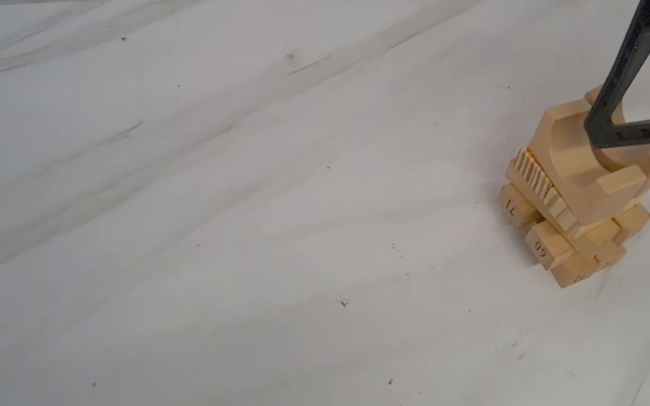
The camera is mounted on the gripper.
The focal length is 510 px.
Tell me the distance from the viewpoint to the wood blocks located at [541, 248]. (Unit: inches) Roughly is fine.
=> Approx. 12 inches.
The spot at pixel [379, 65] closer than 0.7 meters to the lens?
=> Yep.
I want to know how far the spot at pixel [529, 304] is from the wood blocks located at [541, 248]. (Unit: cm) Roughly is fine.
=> Approx. 3 centimeters.
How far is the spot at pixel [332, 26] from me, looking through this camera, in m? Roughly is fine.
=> Approx. 0.45 meters.
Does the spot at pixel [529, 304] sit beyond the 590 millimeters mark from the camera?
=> Nope.
